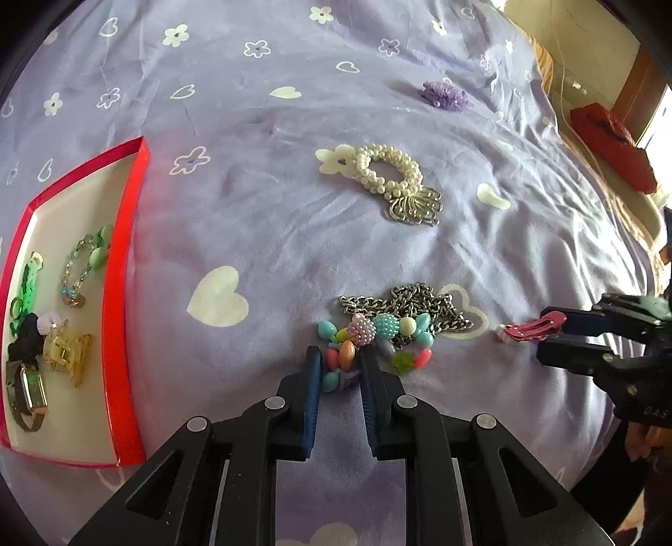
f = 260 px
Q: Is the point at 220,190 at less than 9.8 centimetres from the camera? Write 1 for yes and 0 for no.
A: 0
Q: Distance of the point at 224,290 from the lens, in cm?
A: 13.8 centimetres
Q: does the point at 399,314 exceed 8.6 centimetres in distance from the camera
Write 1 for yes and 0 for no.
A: 1
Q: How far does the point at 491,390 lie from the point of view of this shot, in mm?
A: 115 millimetres
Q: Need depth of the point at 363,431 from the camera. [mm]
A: 106 millimetres
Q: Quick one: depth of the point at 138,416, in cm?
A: 9.8 centimetres
